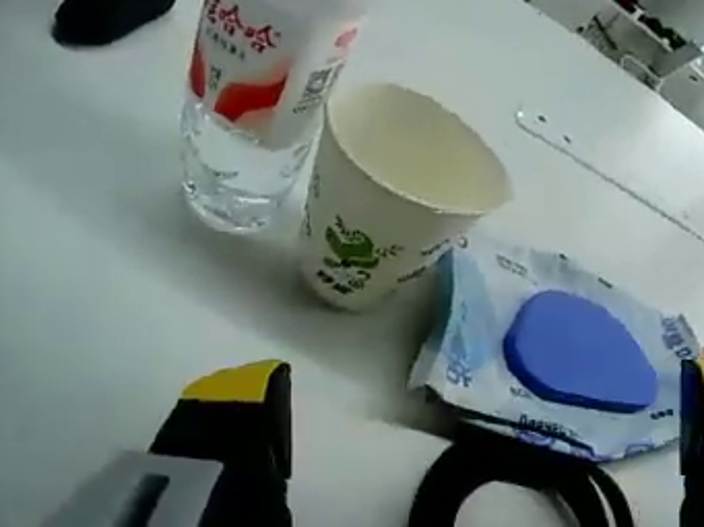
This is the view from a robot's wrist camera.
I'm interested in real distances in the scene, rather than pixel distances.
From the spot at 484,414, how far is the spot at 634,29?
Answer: 3548 millimetres.
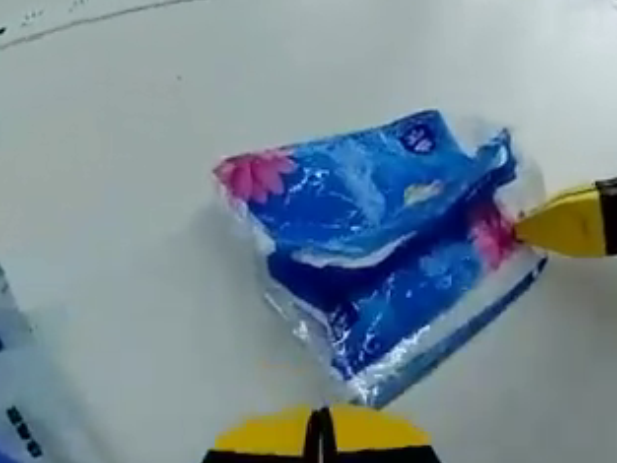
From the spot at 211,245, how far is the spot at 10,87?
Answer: 178 millimetres.
